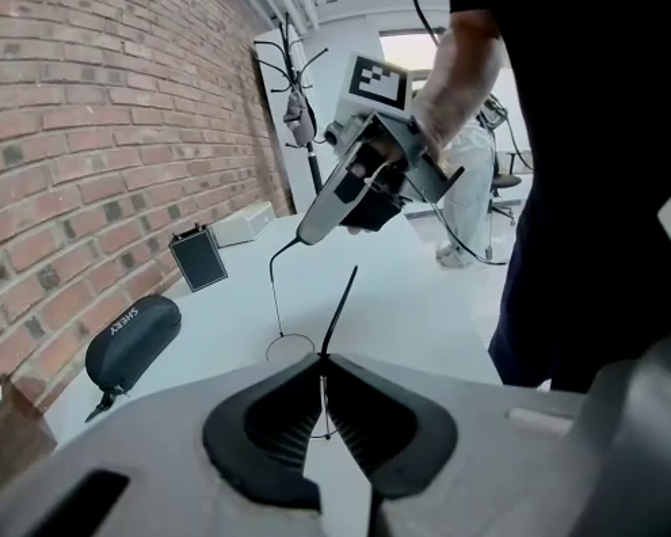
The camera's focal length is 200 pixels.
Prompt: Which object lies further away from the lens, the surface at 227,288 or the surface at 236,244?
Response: The surface at 236,244

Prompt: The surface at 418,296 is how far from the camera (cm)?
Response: 26.1cm

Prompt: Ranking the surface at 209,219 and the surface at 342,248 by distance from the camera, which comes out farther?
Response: The surface at 209,219

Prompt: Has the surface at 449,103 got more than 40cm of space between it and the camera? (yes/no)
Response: No

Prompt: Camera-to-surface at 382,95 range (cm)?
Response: 14.2cm

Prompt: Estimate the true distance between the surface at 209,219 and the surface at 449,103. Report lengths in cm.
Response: 73.8cm

